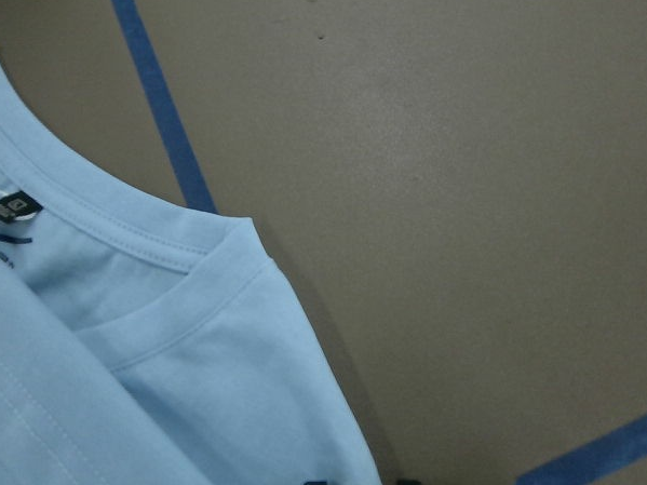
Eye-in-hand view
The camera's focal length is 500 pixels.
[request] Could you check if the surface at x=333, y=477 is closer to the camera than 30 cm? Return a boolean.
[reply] true
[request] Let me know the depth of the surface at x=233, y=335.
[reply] The depth is 17.4 cm.
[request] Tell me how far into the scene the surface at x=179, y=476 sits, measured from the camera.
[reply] It's 15.5 cm away.
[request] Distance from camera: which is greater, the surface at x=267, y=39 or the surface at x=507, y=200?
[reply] It's the surface at x=267, y=39.
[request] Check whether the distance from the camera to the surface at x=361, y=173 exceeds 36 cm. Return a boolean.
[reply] false
